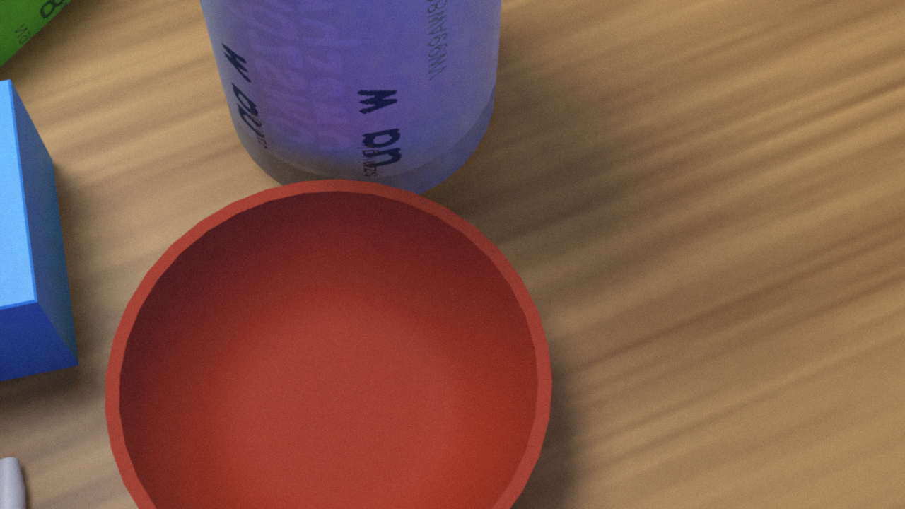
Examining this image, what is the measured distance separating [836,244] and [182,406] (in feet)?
0.53

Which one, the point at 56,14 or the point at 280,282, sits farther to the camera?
the point at 56,14

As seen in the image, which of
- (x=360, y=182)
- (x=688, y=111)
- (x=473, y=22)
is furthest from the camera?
(x=688, y=111)

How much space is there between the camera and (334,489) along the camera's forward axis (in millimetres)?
333

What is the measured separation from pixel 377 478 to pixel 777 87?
0.474ft

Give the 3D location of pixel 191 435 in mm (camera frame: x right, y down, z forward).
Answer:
(-58, 40, 332)

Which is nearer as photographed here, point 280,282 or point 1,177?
point 1,177

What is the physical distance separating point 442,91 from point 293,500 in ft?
0.32

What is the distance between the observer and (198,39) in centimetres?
38.5

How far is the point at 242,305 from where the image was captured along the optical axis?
1.130 ft

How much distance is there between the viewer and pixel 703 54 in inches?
15.13

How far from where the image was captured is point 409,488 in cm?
33.3

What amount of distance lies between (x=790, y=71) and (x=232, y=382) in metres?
0.16

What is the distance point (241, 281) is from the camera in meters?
0.34

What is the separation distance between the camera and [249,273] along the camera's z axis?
343 millimetres

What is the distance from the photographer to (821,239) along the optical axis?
363 mm

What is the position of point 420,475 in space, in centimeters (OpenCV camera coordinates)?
(-0.7, 5.0, 33.4)
